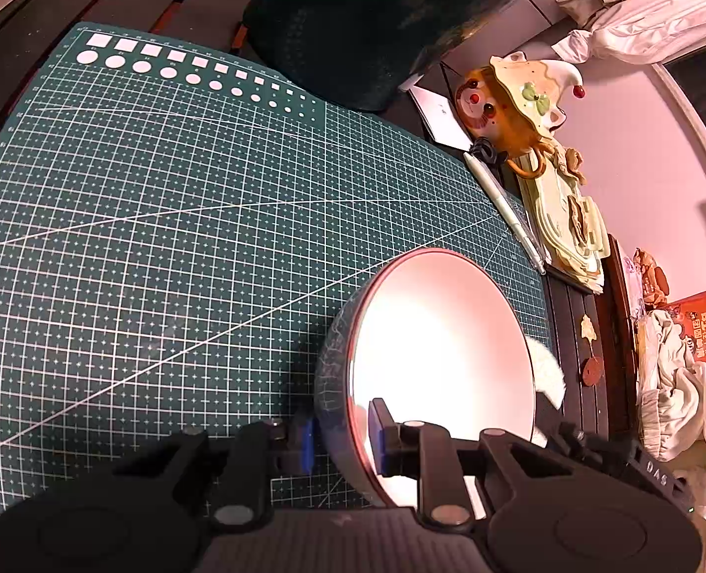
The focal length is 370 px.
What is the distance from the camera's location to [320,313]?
226mm

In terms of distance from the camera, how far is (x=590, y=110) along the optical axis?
3.951 feet

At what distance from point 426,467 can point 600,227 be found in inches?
20.50

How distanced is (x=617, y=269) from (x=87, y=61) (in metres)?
1.134

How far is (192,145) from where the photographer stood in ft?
0.706

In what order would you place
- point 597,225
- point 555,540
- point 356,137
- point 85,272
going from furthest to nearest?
point 597,225 → point 356,137 → point 85,272 → point 555,540

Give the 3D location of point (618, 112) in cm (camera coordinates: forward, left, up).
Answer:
(110.3, -108.6, 74.8)

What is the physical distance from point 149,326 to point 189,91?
0.579ft

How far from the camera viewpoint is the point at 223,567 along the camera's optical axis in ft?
0.134

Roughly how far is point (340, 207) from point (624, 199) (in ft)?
4.546

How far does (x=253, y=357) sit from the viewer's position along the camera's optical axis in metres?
0.193

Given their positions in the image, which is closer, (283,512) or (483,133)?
(283,512)

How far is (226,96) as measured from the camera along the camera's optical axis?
242 mm

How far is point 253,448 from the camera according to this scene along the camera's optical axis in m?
0.083

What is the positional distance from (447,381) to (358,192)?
158mm

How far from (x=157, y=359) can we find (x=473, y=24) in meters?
0.303

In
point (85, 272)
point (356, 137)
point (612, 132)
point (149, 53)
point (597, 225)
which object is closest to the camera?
point (85, 272)

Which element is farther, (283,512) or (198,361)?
(198,361)

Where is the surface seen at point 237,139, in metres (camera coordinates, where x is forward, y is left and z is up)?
(0.236, 0.080, 0.105)

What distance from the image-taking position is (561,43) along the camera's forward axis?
1122 millimetres

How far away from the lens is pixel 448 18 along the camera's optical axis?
0.195 m

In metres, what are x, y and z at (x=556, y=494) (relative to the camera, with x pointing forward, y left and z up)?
(0.058, -0.042, -0.041)

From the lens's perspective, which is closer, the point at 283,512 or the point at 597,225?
the point at 283,512
